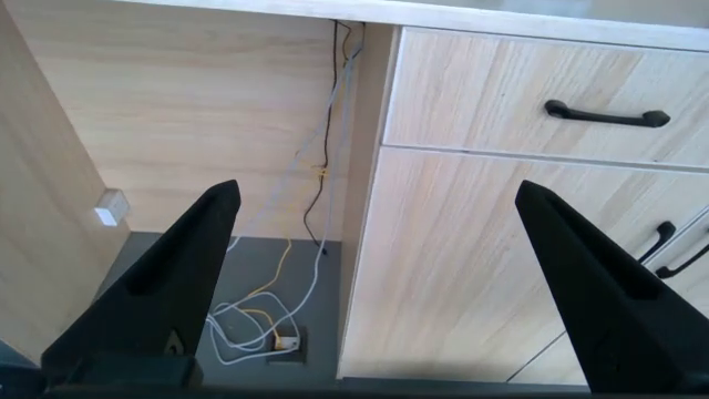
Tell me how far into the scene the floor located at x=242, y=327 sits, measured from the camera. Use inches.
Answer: Around 46.0 inches.
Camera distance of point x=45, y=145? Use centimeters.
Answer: Around 95.3 centimeters.
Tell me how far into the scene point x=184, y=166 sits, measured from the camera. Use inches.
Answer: Around 44.7 inches.
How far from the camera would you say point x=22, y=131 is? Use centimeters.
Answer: Around 88.7 centimeters.
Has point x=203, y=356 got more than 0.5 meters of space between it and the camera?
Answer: Yes.
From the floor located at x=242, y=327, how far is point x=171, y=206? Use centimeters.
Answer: Around 47.1 centimeters.
